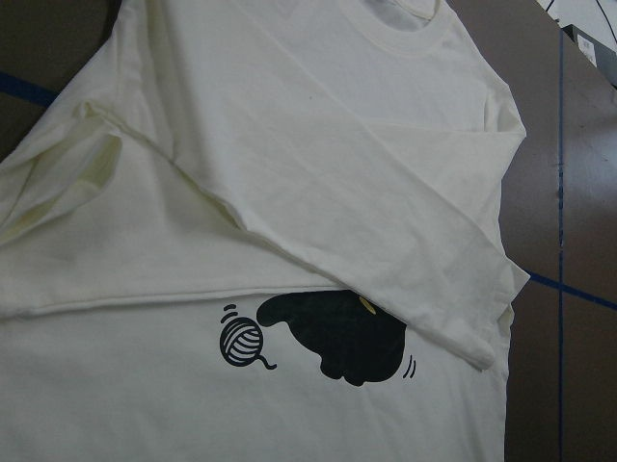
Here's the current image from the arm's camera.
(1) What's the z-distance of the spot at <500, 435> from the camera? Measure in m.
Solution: 0.460 m or so.
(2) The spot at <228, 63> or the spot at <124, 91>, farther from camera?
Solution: It would be the spot at <228, 63>.
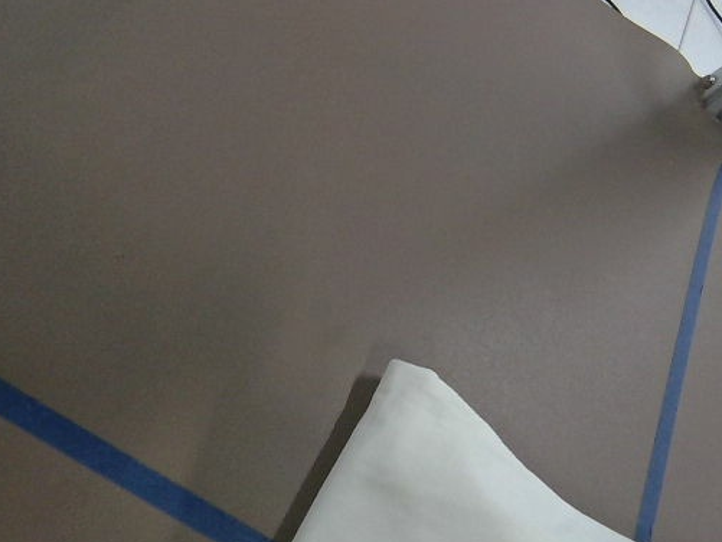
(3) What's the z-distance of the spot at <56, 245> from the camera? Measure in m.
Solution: 0.255 m or so.
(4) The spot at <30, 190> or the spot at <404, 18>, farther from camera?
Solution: It would be the spot at <404, 18>.
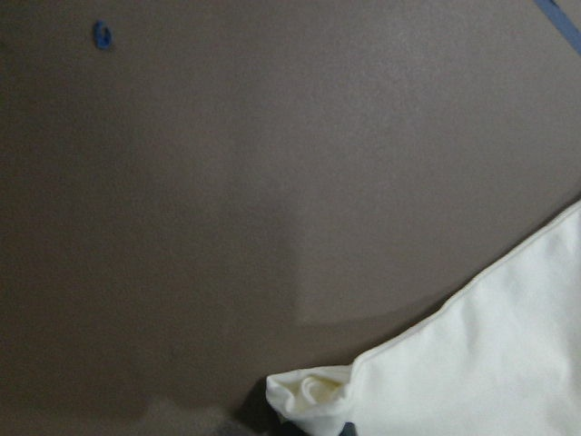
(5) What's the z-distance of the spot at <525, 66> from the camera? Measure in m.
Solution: 0.207 m or so.
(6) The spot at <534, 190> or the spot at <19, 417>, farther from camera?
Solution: It would be the spot at <534, 190>.
